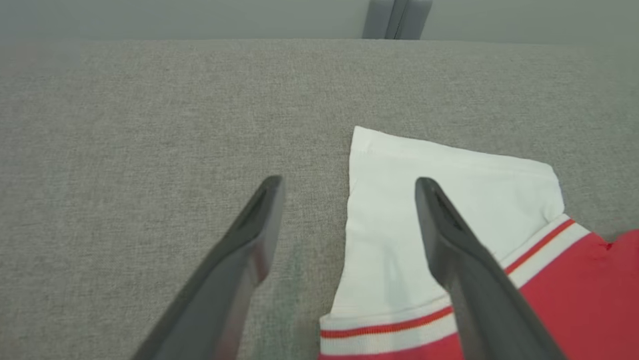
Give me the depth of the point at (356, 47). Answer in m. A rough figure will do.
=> 0.26 m
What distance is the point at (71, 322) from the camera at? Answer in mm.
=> 152 mm
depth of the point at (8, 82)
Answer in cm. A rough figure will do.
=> 22 cm
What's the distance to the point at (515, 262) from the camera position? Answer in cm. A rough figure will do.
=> 18 cm
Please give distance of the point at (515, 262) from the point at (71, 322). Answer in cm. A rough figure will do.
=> 23 cm
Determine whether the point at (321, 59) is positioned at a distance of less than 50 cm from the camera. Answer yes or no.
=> Yes
